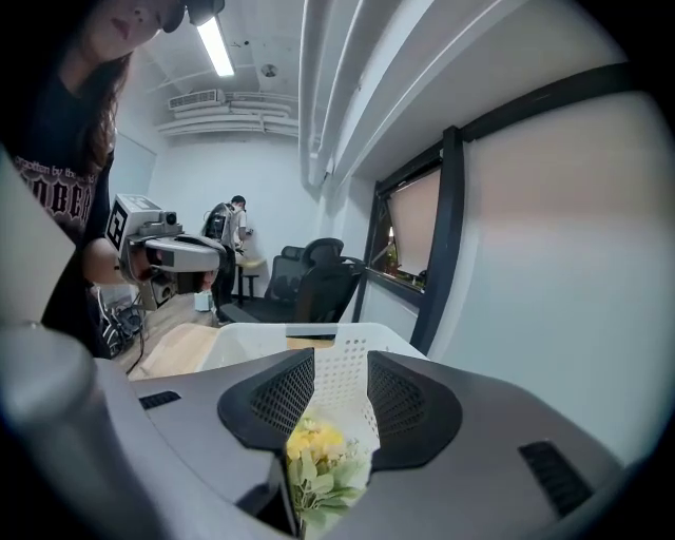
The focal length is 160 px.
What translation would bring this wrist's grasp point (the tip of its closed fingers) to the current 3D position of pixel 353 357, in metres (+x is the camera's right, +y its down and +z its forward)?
(0.034, 0.095, 0.153)

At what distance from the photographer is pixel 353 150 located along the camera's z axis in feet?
4.003

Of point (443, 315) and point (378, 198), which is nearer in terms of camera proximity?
point (443, 315)

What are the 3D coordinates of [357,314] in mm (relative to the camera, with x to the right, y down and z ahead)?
(190, 440, 1617)

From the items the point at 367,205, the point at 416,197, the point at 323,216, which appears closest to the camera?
the point at 416,197

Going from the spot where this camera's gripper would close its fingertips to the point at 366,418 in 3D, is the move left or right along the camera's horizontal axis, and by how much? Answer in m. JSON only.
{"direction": "right", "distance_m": 0.063}

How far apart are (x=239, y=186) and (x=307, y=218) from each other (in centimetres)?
117.9

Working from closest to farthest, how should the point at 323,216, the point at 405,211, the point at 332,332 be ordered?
the point at 332,332
the point at 405,211
the point at 323,216

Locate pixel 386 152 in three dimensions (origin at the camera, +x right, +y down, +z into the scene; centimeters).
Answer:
(32.1, -80.5, 89.9)

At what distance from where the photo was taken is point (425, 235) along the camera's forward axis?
1.055 m

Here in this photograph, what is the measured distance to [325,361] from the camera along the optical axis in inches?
9.60

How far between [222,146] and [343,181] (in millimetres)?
2174

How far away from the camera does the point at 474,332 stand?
0.502 meters

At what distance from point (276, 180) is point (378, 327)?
102.43 inches

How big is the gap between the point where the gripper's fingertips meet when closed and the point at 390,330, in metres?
0.176

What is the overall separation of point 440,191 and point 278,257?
1.711 m

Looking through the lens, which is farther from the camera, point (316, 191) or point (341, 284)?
point (316, 191)

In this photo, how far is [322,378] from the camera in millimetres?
248

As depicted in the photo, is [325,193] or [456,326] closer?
[456,326]

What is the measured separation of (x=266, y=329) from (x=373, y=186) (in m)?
1.580

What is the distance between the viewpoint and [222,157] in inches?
73.86

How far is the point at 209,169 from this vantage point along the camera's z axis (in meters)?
1.865

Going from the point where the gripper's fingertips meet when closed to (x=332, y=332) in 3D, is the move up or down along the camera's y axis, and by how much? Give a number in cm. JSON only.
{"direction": "down", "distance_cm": 4.2}

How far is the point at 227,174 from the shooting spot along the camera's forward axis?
6.395 ft

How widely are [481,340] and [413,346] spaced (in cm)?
31.7

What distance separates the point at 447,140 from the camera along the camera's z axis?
557 mm

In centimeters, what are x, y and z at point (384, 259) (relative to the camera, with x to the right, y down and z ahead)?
(44.9, -12.2, 153.0)
